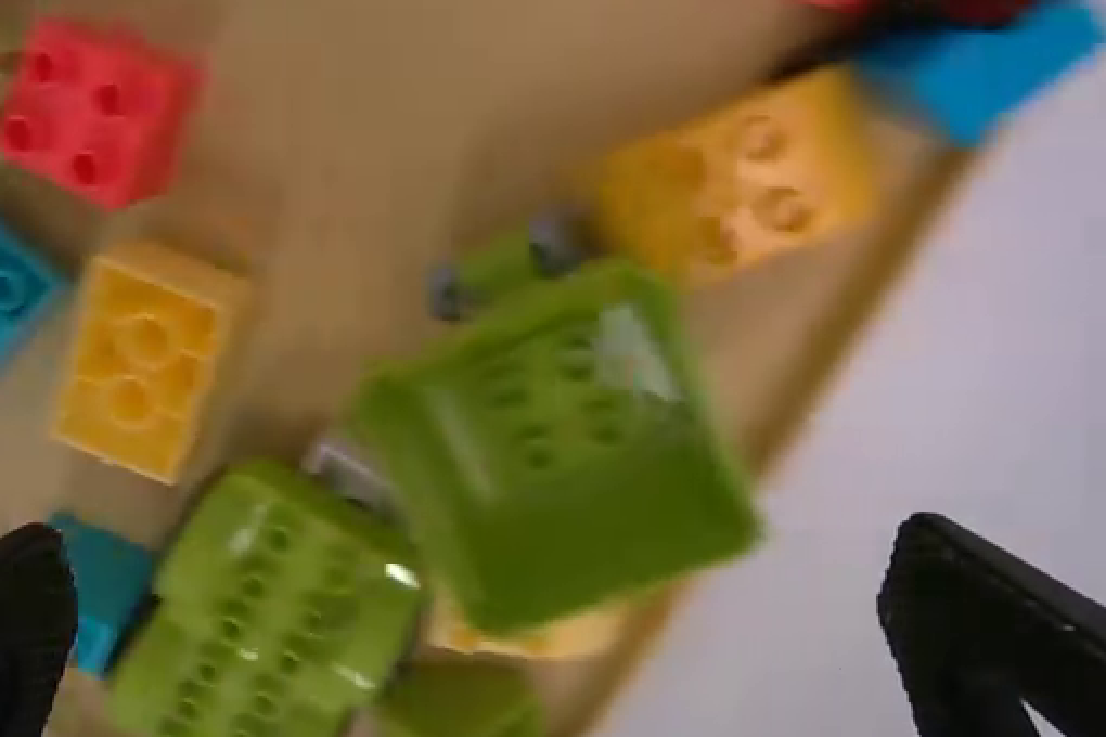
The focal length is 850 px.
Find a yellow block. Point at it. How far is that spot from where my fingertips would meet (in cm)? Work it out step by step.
Where the fingertips would meet: pixel (482, 566), depth ≈ 9.5 cm
Yellow block: pixel (159, 311), depth ≈ 19.2 cm
Ahead = object depth - fingertip depth = 19.2 - 9.5 = 9.7 cm
Right of the fingertips ≈ -7.3 cm
Down from the fingertips ≈ -2.3 cm
Total distance = √(ahead² + right² + down²) = √(9.7² + (-7.3)² + (-2.3)²) = 12.4 cm
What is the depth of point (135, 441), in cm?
20.1
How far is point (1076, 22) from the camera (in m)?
0.147
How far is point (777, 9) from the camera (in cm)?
18.2
